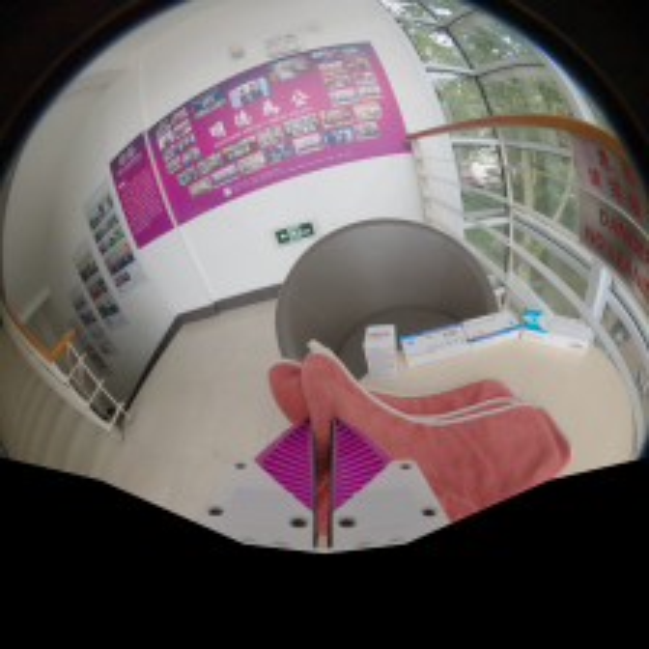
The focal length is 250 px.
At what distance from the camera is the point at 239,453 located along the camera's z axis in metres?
1.17

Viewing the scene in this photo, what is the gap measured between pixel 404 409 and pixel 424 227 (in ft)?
2.78

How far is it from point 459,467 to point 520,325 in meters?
0.28

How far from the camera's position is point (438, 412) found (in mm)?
281

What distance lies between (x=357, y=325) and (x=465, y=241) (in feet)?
3.04

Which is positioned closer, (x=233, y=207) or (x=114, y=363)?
(x=233, y=207)

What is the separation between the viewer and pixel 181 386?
1778 mm

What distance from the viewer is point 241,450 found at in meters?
1.18

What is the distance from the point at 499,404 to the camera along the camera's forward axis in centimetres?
25.4

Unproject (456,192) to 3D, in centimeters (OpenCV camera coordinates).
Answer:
(112.8, -112.4, 174.8)

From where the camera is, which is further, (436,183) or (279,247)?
(279,247)

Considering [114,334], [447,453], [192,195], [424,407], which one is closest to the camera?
[447,453]

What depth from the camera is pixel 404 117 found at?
1442 millimetres

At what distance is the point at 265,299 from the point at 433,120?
2362mm

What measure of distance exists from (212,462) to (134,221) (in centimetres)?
247.8

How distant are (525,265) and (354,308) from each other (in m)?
2.06

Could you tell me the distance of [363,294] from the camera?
3.303 feet

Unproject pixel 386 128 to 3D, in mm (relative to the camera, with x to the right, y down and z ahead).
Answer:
(492, -1547, 1521)

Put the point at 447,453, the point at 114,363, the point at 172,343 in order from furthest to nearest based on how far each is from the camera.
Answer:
the point at 114,363, the point at 172,343, the point at 447,453

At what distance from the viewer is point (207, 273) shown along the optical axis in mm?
2398

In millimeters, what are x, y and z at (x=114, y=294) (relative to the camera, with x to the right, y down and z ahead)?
(-2816, -395, 2474)

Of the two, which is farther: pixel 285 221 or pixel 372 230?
pixel 285 221

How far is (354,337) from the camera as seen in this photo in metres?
0.97
